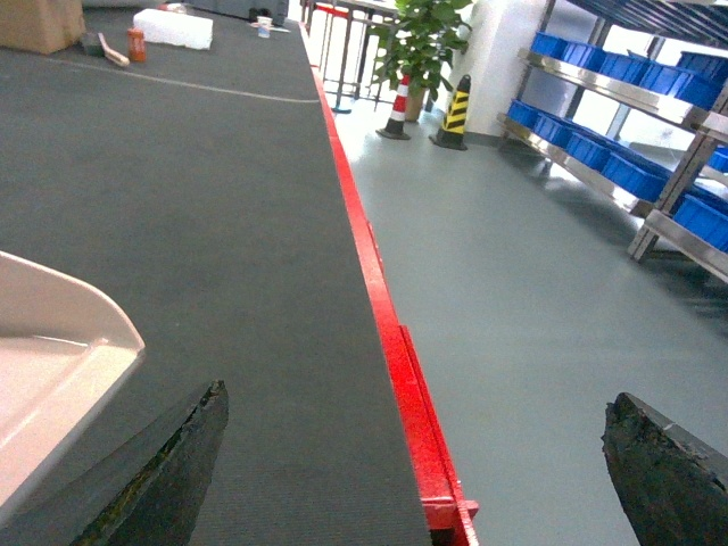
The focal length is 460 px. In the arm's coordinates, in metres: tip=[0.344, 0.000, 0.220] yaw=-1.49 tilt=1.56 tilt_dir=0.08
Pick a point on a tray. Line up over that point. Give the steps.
Tray: pixel (63, 364)
Where the gripper would land: below the image
Gap right in the image ~ -0.145 m
Gap up in the image ~ 0.094 m
Image right, in the arm's axes = (cos(yaw), sin(yaw)) = (cos(-1.49), sin(-1.49)) = (0.081, -0.997)
Image up, in the arm's axes = (-sin(yaw), cos(yaw)) = (0.997, 0.081)
Move = gap right * image right + gap up * image up = -0.145 * (0.081, -0.997) + 0.094 * (0.997, 0.081) = (0.082, 0.152) m
Goal = tip + move = (0.344, 0.000) + (0.082, 0.152) = (0.426, 0.152) m
Distance to move = sqrt(0.082**2 + 0.152**2) = 0.173 m
Lined up already (within 0.02 m)? 0.173 >= 0.02, so no
